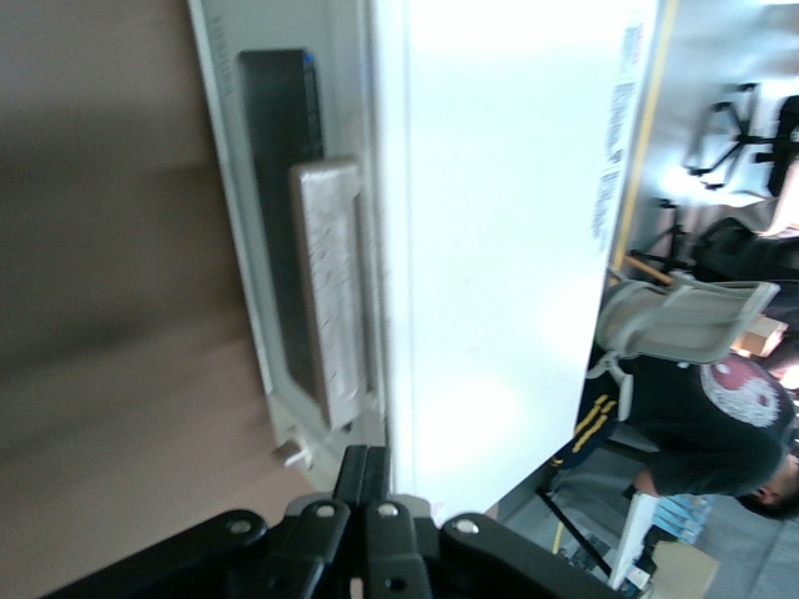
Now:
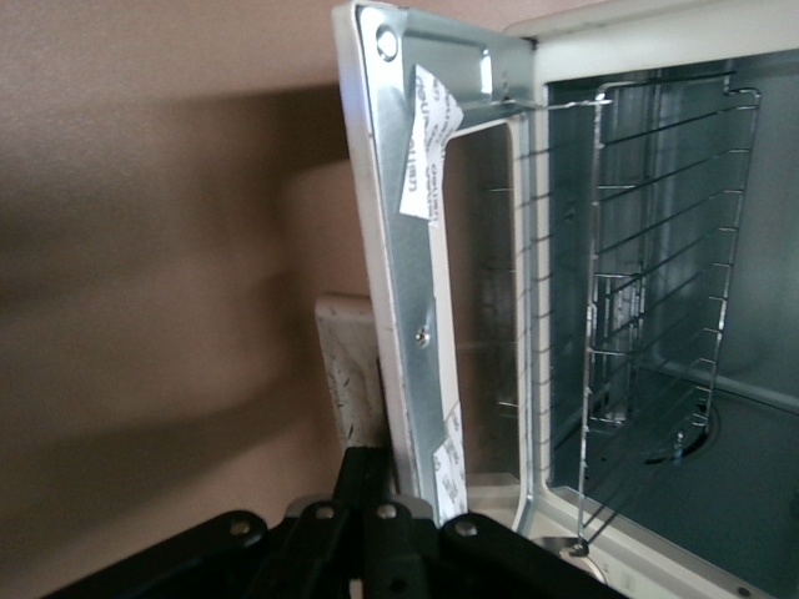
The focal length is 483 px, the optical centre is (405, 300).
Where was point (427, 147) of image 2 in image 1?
out of view
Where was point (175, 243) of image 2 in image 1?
out of view
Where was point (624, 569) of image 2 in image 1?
[316, 443]
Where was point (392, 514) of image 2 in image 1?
on the gripper
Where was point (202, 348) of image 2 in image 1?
out of view
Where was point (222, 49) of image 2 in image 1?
out of view
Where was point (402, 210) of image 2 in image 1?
out of view
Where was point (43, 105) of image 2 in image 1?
out of view
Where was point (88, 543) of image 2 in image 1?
out of view
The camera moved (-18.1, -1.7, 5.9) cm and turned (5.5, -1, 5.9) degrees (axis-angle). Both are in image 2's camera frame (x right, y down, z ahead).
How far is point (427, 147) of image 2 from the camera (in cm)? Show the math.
In image 1: out of view, so can't triangulate
Estimated depth: about 12.6 cm
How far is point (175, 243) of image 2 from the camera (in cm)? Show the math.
In image 1: out of view, so can't triangulate
Estimated depth: about 18.2 cm
